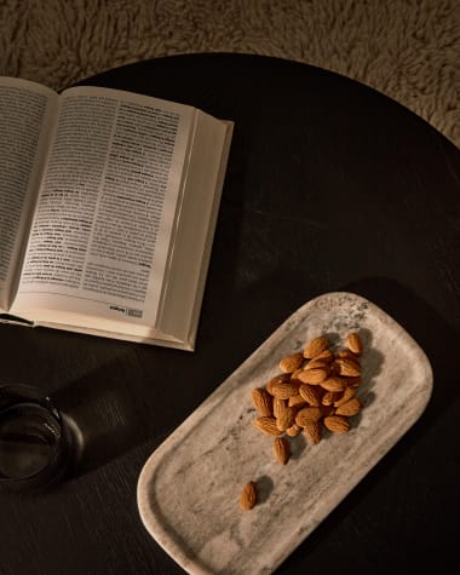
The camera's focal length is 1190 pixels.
Edge to edge, how wide is the book page located at (107,206)? No need to be exact.
0.12 m
length the pile of almonds please
No need to be exact.
0.17 m
Could you estimate how far the pile of almonds is from the camera? No need to be exact.
1.00 m
Can u tell how long the book page located at (107,206) is
No need to be exact.
0.19 m
What's the actual width across the pile of almonds? No need to be exact.
0.08 m
